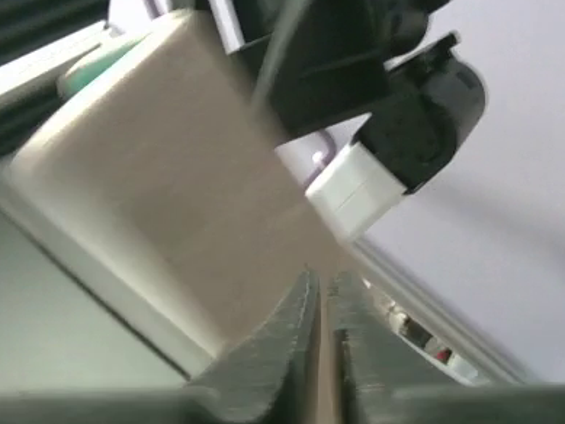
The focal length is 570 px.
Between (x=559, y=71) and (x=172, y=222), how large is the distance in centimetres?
49.9

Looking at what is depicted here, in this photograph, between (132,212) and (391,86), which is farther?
(391,86)

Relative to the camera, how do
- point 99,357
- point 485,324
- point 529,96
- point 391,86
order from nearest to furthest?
point 391,86
point 529,96
point 485,324
point 99,357

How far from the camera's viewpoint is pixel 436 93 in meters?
0.351

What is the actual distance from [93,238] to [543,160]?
56.3 cm

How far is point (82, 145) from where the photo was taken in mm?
196

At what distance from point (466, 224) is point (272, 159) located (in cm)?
59.4

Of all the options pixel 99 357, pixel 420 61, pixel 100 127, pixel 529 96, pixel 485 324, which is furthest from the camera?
pixel 99 357

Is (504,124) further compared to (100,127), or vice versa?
(504,124)

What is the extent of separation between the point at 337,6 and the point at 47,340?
247.7 centimetres

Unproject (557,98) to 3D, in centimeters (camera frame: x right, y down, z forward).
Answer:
(28.9, -12.0, 57.8)

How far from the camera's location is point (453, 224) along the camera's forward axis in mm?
771

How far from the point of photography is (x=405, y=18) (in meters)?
0.344

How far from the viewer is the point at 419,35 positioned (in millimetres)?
358

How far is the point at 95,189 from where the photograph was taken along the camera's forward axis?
0.200m

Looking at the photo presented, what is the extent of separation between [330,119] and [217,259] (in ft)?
0.277

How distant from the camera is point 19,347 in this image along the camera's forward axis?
2.415m

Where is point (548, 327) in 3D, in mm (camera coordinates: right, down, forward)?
(375, 163, 773)

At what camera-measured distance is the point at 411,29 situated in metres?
0.350

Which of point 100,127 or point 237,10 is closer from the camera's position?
point 100,127

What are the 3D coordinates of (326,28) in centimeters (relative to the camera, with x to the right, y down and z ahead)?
(2.0, -8.2, 25.3)

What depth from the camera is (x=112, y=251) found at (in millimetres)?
208

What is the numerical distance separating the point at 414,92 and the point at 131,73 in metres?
0.205
